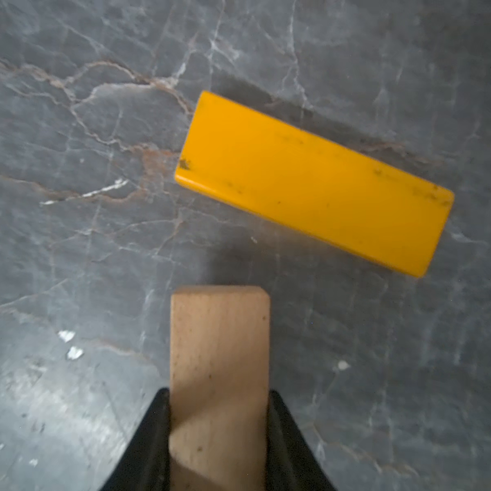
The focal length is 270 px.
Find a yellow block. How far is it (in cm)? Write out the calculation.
Location: (255, 162)
Edges: (188, 135), (439, 236)
Size in the image = √((439 - 188)² + (236 - 135)²) = 271 px
Actual size ≈ 8.7 cm
Depth = focal length × actual size / size in the image = 270 × 8.7 / 271 = 8.7 cm
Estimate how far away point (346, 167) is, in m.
0.088
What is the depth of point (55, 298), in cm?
10.6
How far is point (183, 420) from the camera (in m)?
0.078
